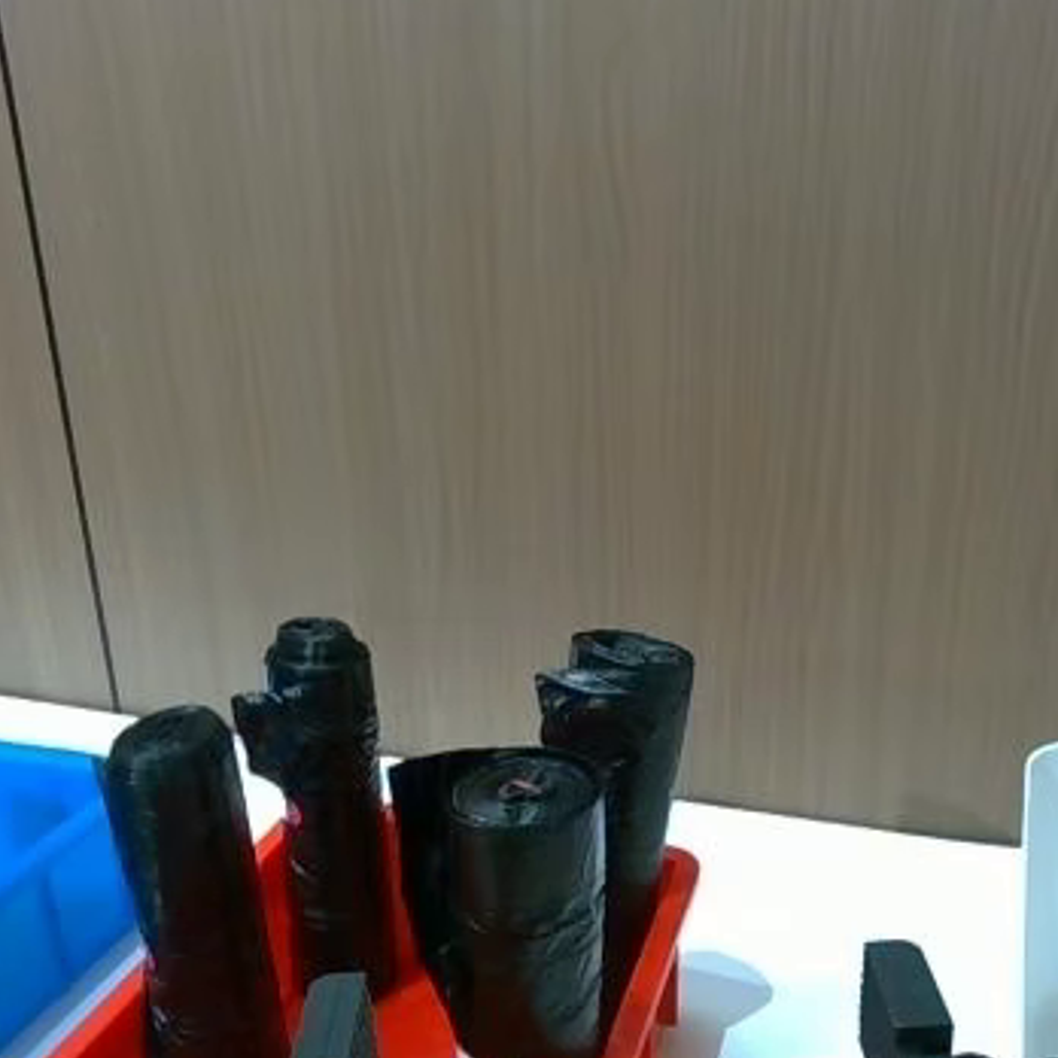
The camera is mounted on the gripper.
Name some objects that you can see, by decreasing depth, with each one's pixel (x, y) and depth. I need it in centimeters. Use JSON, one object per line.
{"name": "black plastic bag roll", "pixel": [311, 731], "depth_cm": 44.9}
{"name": "black plastic bag roll", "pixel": [621, 703], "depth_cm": 41.9}

